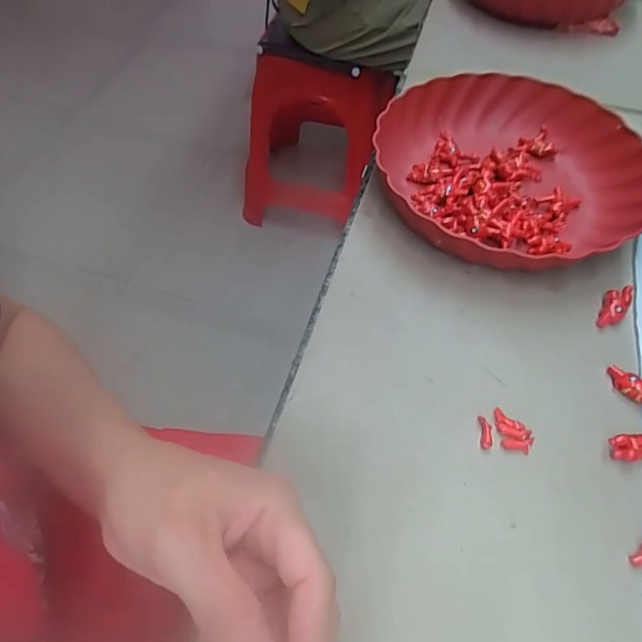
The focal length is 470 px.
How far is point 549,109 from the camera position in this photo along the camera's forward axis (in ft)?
1.60

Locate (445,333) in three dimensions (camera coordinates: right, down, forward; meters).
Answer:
(0.100, 0.010, 0.383)

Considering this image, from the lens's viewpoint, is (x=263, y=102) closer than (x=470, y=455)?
No

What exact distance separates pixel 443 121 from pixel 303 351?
30.5 centimetres

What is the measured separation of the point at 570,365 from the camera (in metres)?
0.37

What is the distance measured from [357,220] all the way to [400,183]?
0.07 m

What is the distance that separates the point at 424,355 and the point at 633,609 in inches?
7.79

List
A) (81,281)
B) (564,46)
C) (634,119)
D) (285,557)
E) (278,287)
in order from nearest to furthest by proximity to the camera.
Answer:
(285,557), (634,119), (564,46), (81,281), (278,287)

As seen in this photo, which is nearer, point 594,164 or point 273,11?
point 594,164

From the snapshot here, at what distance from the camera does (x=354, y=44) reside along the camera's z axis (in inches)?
36.03

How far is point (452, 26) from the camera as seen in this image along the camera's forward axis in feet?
2.05

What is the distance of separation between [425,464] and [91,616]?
0.22m

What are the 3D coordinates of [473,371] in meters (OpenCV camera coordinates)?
(0.117, 0.039, 0.367)

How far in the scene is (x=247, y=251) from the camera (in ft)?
4.72

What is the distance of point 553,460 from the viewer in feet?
1.09

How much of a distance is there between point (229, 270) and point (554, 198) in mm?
1168

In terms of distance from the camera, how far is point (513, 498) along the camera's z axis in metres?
0.32

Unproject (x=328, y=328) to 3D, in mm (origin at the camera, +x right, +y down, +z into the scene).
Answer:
(6, 6, 378)

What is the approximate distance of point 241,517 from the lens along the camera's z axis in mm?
184

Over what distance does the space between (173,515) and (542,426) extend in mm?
275

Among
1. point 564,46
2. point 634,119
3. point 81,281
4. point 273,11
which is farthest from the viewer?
point 81,281

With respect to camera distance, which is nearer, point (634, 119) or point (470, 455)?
point (470, 455)

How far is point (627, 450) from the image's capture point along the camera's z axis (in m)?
0.33
